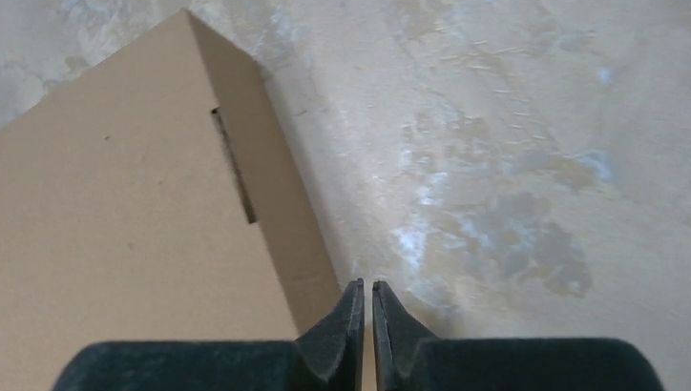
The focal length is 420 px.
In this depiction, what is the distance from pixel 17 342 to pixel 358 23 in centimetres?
25.7

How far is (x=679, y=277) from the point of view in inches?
7.09

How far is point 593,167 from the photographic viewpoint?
0.652 ft

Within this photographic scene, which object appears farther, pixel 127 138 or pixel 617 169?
pixel 127 138

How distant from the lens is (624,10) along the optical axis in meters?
0.20

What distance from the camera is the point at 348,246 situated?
0.24 m

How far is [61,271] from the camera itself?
222 millimetres

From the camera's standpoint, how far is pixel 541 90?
0.21 meters

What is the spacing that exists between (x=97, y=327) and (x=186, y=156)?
0.313 ft

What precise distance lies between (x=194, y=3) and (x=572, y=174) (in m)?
0.27

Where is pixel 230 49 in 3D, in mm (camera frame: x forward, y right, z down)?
(244, -65, -84)

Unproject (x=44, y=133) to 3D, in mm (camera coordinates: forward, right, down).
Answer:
(240, -166, -34)

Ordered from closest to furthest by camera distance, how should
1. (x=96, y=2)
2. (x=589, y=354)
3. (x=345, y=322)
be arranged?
(x=589, y=354) → (x=345, y=322) → (x=96, y=2)

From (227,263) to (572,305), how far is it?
166 millimetres

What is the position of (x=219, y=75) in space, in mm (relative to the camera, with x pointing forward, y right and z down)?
(218, -64, -61)

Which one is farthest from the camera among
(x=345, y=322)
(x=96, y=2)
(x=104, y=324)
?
(x=96, y=2)

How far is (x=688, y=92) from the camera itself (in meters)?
0.19

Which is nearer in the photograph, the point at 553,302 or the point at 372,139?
the point at 553,302

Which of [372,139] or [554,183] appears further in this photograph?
[372,139]

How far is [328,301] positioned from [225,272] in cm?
5.5

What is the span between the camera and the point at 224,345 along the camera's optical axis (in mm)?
35

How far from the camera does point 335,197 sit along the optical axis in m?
0.24
